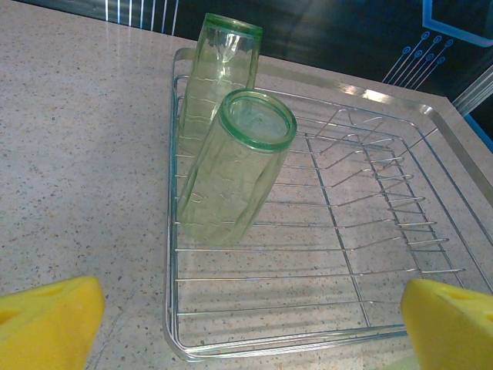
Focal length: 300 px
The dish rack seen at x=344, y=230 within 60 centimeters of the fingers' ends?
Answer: Yes
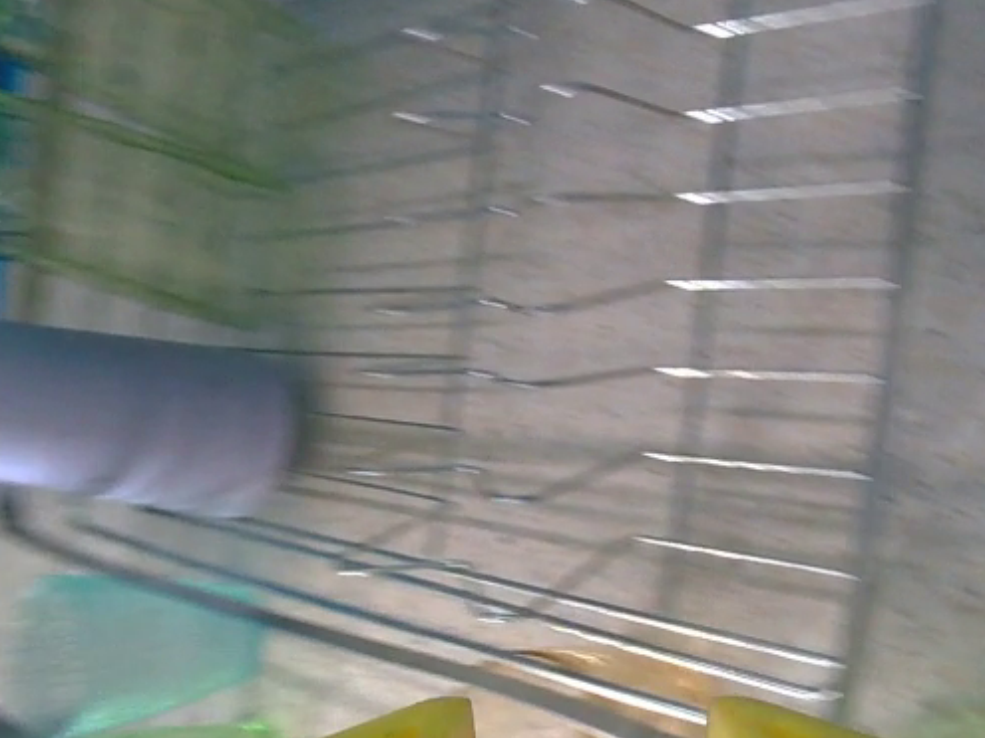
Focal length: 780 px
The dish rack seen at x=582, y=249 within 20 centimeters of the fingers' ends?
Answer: No
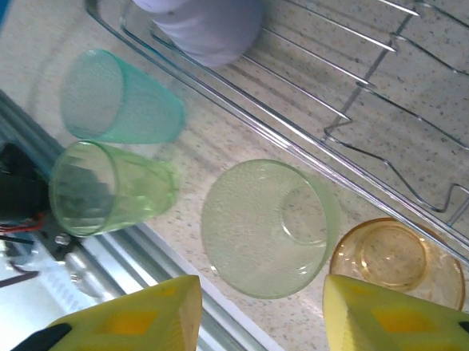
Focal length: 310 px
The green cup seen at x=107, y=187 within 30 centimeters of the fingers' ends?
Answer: Yes
